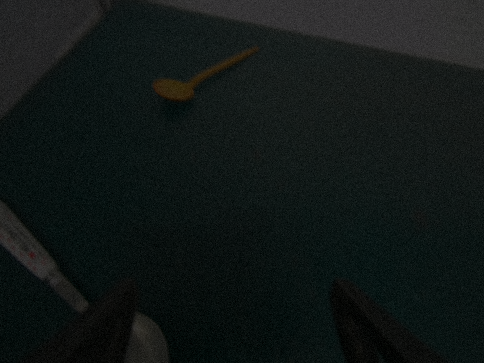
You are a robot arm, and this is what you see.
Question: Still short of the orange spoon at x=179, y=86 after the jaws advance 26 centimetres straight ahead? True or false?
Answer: false

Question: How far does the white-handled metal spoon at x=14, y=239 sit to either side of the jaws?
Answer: left 15.1 centimetres

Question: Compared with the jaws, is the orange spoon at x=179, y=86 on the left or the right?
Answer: left

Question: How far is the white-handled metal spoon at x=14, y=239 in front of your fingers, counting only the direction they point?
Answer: 4.3 centimetres

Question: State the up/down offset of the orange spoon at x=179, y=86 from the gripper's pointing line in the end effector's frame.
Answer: up 6.9 centimetres

